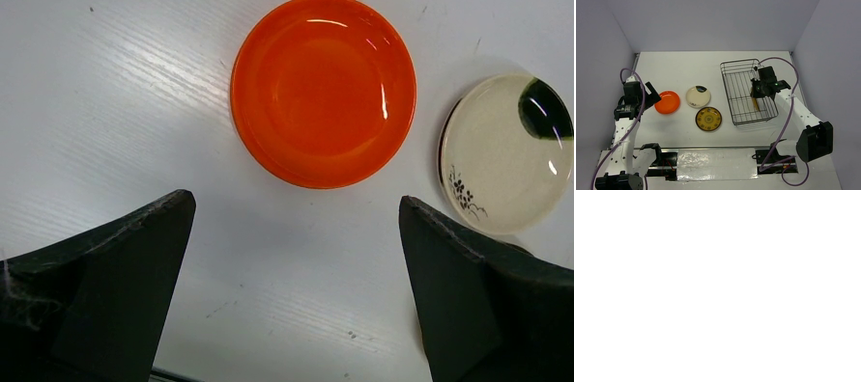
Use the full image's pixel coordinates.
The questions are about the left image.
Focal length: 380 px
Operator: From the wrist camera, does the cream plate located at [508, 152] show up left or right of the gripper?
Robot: right
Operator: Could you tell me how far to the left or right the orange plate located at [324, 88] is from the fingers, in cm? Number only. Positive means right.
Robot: 1.7
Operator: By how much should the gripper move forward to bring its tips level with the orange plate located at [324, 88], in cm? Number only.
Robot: 16.1
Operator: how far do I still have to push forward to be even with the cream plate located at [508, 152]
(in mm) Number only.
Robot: 159
